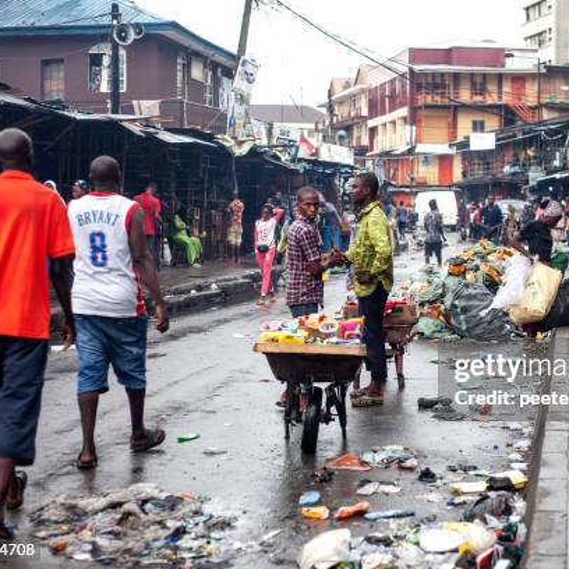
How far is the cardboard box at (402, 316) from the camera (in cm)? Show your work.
Endpoints: (385, 314), (417, 314)
True span ≈ 31.2 cm
Apparent span = 417 - 385 = 32 px
Focal length ≈ 1050 px
Depth = focal length × true span / apparent span = 1050 × 31.2 / 32 = 1023.8 cm
